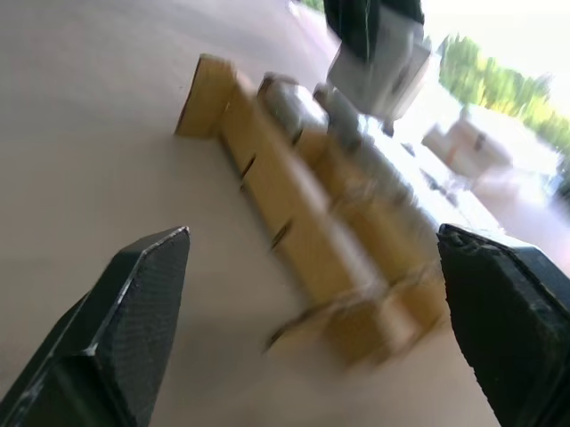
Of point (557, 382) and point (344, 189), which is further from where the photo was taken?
point (344, 189)

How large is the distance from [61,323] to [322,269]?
0.110 meters

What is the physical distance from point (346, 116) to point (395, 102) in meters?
0.028

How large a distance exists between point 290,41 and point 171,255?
45.5 centimetres

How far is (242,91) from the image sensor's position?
0.655 ft

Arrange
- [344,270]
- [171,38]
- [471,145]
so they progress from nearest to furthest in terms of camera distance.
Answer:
1. [344,270]
2. [171,38]
3. [471,145]

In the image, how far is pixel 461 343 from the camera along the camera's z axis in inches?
3.28

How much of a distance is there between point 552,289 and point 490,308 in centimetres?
1.3

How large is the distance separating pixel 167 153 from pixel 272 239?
75 mm

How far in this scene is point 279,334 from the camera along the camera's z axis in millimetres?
146

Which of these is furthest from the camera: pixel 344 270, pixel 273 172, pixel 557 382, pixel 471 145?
pixel 471 145

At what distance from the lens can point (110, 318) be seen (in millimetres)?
59

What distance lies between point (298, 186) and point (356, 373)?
88 millimetres

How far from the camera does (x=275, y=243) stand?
0.589ft

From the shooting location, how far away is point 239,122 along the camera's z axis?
202 mm

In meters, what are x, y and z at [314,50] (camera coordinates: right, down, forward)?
(0.051, -0.233, 0.501)

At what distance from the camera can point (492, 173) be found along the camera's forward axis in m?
0.395

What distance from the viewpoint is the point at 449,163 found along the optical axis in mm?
416

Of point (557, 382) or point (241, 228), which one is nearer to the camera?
point (557, 382)

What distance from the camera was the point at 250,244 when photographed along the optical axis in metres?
0.179

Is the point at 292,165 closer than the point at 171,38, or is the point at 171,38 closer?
the point at 292,165

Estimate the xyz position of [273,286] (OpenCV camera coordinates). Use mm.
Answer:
(-3, 35, 166)

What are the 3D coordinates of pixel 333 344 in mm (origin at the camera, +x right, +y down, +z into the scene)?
(23, 57, 151)
